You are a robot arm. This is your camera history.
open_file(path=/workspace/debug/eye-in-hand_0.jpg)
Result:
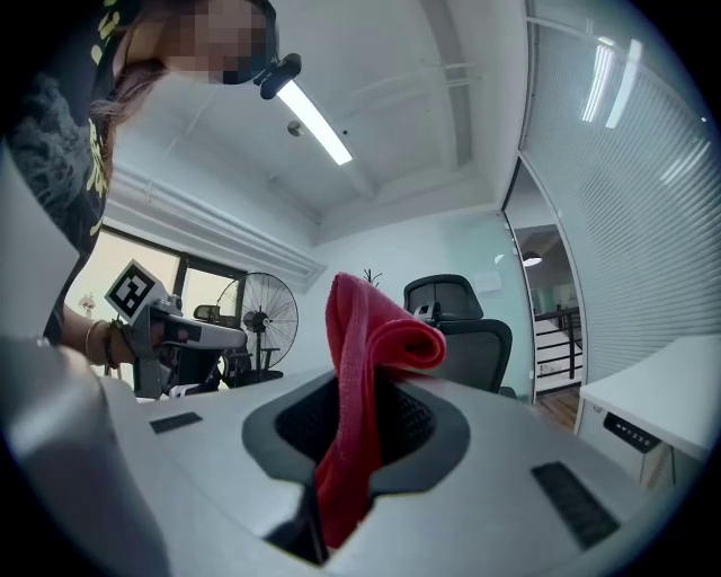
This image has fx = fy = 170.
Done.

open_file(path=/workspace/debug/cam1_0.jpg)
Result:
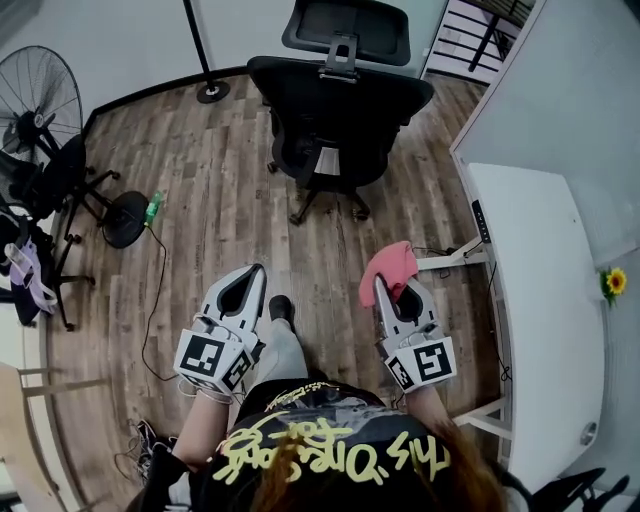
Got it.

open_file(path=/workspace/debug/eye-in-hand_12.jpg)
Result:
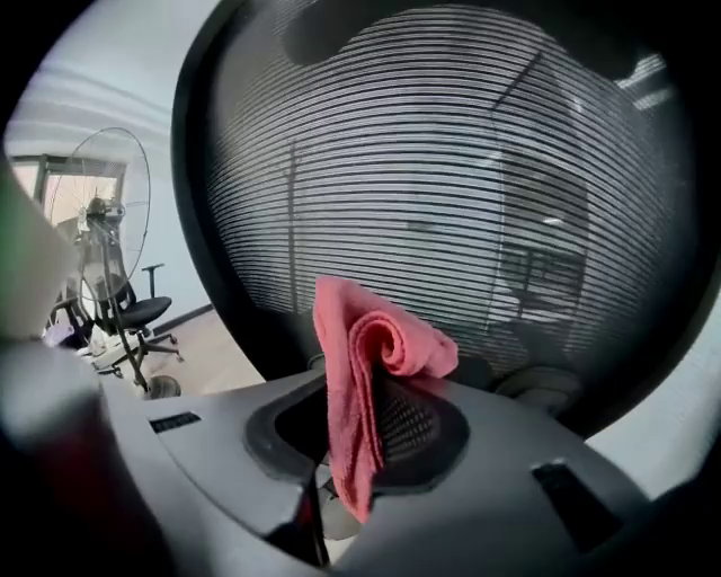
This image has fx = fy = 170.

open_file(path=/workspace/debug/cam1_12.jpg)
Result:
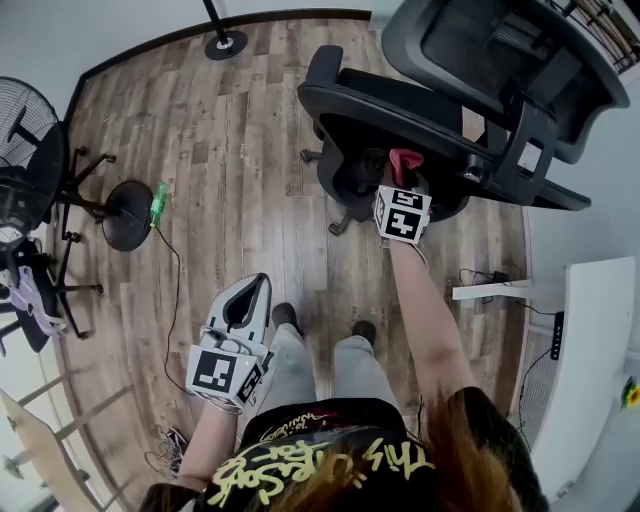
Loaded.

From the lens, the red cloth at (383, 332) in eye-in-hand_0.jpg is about 0.1 m away.
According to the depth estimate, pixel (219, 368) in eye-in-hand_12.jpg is 0.9 m from the camera.
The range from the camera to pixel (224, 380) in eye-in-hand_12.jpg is 0.8 m.
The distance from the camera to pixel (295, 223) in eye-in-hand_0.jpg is 2.9 m.
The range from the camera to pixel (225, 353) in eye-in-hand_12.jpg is 1.1 m.
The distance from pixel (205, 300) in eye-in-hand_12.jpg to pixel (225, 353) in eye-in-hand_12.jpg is 1.2 m.
